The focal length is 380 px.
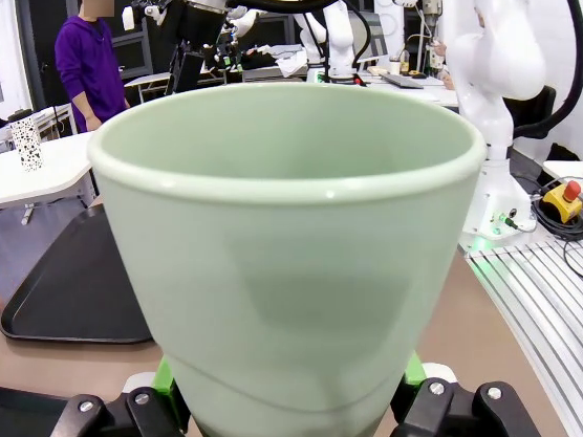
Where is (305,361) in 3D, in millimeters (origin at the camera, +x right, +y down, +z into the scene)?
(3, 26, 66)

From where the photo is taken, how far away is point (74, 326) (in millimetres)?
364

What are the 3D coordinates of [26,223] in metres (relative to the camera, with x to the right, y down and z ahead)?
(-2.181, 0.025, 2.604)

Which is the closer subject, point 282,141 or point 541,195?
point 282,141

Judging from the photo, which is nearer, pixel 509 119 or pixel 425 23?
pixel 509 119

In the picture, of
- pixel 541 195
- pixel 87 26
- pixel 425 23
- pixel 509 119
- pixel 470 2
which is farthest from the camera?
pixel 425 23

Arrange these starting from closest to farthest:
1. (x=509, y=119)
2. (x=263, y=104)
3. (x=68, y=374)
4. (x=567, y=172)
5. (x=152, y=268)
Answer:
(x=152, y=268) → (x=263, y=104) → (x=68, y=374) → (x=509, y=119) → (x=567, y=172)

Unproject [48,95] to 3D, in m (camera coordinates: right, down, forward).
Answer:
(-3.258, -1.683, 4.209)

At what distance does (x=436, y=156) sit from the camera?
0.308 feet

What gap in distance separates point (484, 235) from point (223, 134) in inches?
27.89

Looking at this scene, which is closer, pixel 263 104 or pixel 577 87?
pixel 263 104

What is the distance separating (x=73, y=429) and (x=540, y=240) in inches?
33.80

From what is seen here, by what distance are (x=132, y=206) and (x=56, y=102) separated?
546.6cm

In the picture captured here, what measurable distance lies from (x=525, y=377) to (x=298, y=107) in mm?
309

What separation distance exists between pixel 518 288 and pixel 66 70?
2153 millimetres

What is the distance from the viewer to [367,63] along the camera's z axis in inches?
100.19

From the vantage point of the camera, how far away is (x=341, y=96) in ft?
0.379

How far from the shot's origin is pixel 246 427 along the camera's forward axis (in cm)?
8.2

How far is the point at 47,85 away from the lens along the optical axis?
4.136 meters

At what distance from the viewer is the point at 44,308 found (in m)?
0.392

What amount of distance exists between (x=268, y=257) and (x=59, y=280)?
0.508m

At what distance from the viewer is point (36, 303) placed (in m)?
0.401

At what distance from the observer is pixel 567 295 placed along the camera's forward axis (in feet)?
1.807
